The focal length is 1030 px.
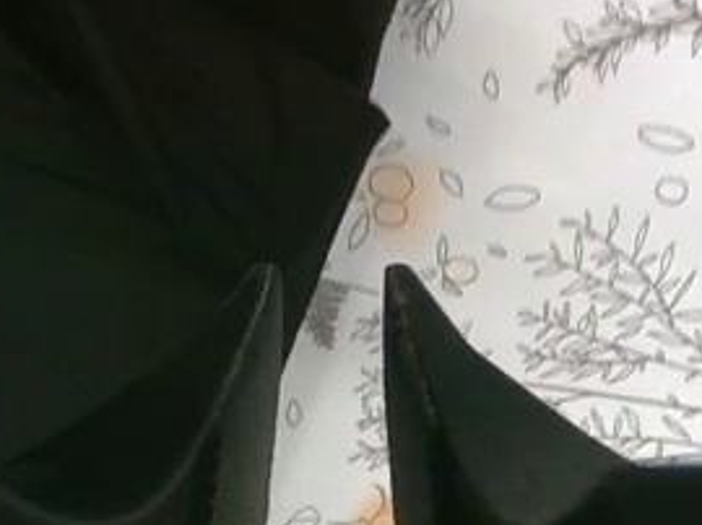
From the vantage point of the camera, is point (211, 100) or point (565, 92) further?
point (565, 92)

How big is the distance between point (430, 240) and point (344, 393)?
40 millimetres

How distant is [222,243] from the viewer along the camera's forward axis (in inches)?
7.20

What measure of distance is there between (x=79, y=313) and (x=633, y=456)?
0.411ft

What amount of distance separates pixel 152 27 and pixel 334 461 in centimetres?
10.9

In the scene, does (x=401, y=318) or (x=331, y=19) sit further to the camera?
(x=331, y=19)

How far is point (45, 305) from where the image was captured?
192mm

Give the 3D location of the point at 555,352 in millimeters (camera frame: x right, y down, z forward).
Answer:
(43, 19, 221)

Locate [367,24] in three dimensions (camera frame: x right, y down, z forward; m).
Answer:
(0.003, -0.042, 0.177)

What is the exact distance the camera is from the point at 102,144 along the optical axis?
17.7 centimetres

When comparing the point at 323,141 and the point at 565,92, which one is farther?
the point at 565,92

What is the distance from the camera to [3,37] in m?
0.167

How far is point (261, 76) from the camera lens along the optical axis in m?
0.171

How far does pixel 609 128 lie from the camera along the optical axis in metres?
0.198

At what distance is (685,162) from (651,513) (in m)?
0.176

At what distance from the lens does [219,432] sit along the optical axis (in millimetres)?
89

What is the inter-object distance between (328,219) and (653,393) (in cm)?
9.0

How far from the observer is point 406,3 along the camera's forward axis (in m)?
0.186

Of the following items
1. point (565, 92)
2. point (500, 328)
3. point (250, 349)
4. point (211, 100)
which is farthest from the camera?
point (500, 328)

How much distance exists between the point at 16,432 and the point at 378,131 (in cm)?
9.5

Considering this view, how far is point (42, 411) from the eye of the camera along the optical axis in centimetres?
20.3

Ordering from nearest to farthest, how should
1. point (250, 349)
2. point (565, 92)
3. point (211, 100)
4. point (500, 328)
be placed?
point (250, 349) → point (211, 100) → point (565, 92) → point (500, 328)

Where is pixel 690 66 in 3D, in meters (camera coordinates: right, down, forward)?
(0.065, -0.038, 0.193)
